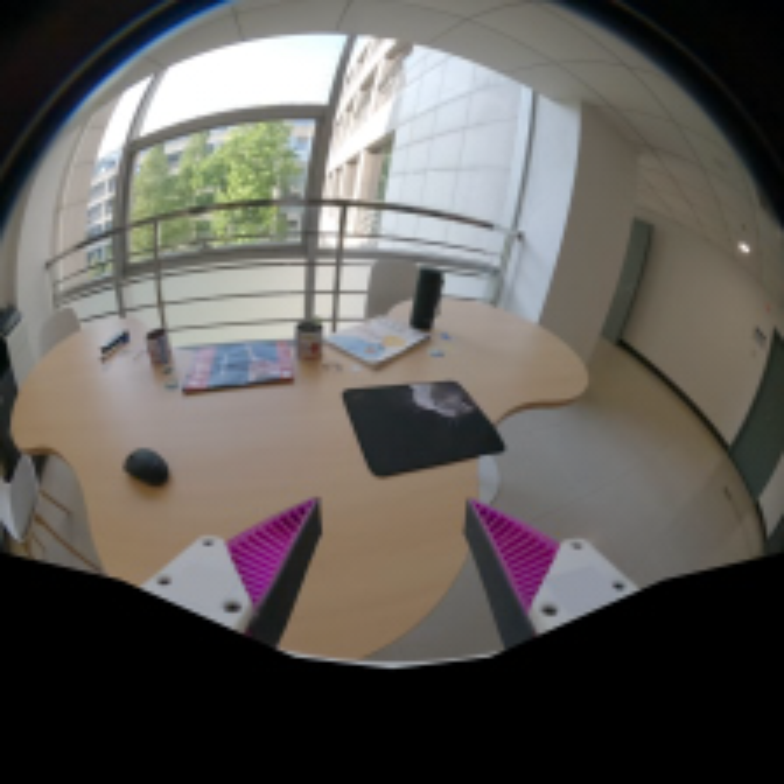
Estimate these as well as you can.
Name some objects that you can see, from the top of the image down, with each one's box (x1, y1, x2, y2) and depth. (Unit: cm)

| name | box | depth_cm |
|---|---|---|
| white chair | [364, 259, 420, 318] | 162.6 |
| black cylindrical speaker | [410, 270, 444, 329] | 94.6 |
| colorful book | [326, 315, 430, 364] | 87.7 |
| mug | [298, 322, 322, 360] | 71.7 |
| mug | [147, 329, 172, 364] | 62.5 |
| colorful book | [182, 340, 294, 392] | 72.1 |
| black mouse pad | [343, 382, 504, 476] | 59.7 |
| black computer mouse | [122, 448, 168, 486] | 37.2 |
| white chair | [480, 455, 500, 504] | 155.5 |

